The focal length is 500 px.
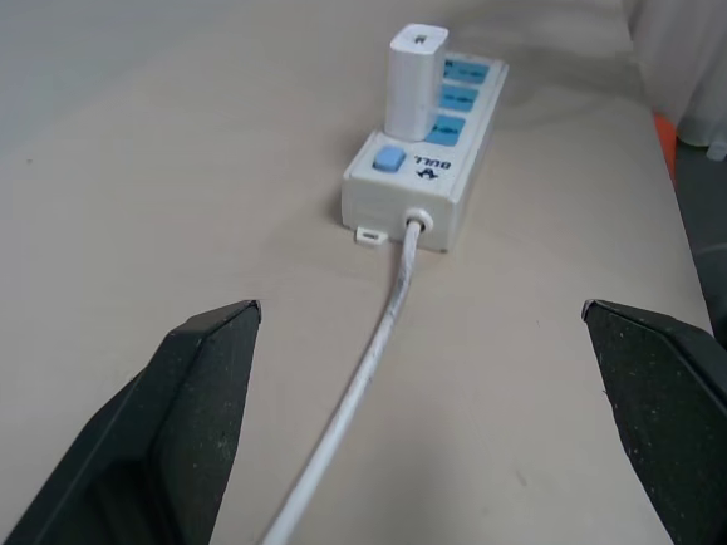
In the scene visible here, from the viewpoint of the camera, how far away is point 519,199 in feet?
0.907

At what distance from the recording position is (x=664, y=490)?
0.243 ft

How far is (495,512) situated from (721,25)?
1.362 meters

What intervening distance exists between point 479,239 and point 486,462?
0.391ft

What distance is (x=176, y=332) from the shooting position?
0.255ft

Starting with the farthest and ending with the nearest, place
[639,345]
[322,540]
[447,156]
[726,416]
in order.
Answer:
[447,156], [322,540], [639,345], [726,416]

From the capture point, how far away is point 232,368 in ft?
0.286

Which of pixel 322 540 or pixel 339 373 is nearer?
pixel 322 540

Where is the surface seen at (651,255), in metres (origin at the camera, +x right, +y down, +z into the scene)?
(0.146, -0.009, 0.246)

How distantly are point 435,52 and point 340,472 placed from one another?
182mm

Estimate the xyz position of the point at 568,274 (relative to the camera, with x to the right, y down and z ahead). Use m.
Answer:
(0.099, 0.001, 0.236)

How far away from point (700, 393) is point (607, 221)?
0.221m

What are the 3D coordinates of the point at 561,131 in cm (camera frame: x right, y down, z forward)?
(13.2, -9.4, 32.7)

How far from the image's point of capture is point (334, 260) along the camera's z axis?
236 millimetres

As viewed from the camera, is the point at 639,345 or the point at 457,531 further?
the point at 457,531

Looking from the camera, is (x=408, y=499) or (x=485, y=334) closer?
(x=408, y=499)

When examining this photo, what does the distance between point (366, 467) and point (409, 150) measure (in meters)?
0.151

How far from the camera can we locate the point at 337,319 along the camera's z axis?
209 millimetres

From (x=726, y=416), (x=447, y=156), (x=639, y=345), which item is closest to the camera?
(x=726, y=416)

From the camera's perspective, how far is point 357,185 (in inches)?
9.14

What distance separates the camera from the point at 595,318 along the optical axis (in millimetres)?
98

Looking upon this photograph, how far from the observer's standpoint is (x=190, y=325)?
8.1 cm

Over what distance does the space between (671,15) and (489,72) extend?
1.121 metres
